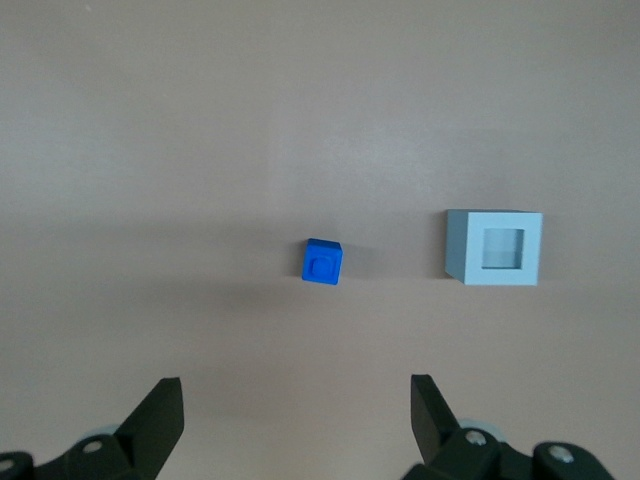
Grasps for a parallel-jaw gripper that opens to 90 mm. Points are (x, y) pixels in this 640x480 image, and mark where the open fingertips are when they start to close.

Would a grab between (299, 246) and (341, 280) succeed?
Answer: Yes

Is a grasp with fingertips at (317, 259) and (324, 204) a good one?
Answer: No

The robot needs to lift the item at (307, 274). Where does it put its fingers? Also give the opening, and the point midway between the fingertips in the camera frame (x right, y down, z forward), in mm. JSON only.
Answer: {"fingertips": [[296, 257], [347, 265]], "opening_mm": 67, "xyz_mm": [-3, 28, 508]}

